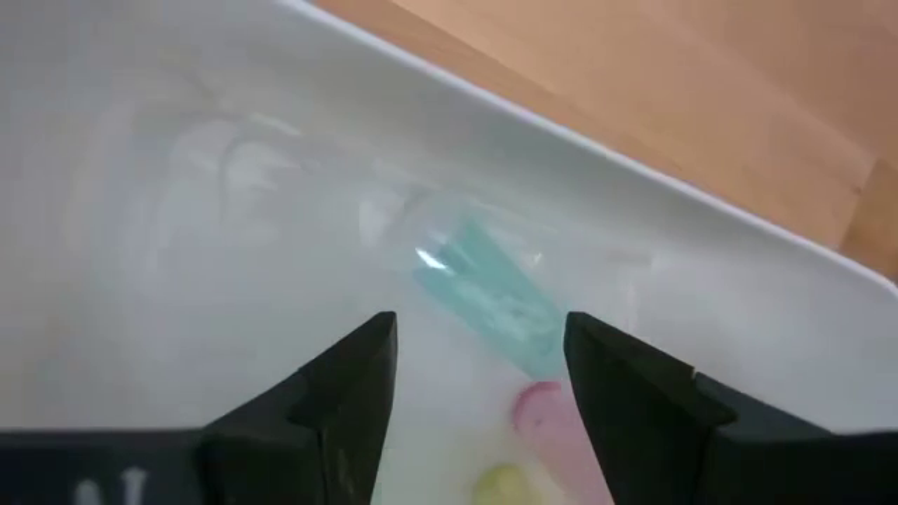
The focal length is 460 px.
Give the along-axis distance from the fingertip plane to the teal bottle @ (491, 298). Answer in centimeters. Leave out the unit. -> 4.4
